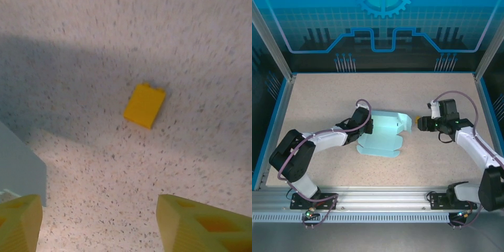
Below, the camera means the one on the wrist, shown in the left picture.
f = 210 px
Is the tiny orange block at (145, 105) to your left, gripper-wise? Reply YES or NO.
NO.
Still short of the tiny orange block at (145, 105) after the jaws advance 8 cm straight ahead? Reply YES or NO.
YES.
